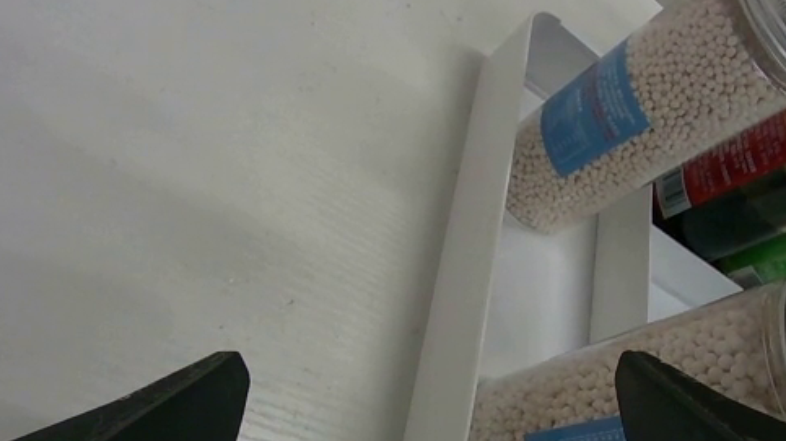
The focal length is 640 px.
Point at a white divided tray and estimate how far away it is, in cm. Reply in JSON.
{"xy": [523, 295], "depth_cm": 30.8}
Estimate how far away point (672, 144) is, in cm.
25.7
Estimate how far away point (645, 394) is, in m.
0.13
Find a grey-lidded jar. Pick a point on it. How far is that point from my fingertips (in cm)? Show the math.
Where the fingertips would meet: at (428, 366), depth ≈ 14.9 cm
Grey-lidded jar: at (762, 33), depth ≈ 21.3 cm
Forward = object depth - fingertip depth = 21.3 - 14.9 = 6.4 cm
Right of the fingertips ≈ 11.1 cm
Down from the fingertips ≈ -10.6 cm
Total distance = sqrt(forward^2 + right^2 + down^2) = sqrt(6.4^2 + 11.1^2 + (-10.6)^2) = 16.6 cm
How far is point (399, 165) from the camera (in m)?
0.29
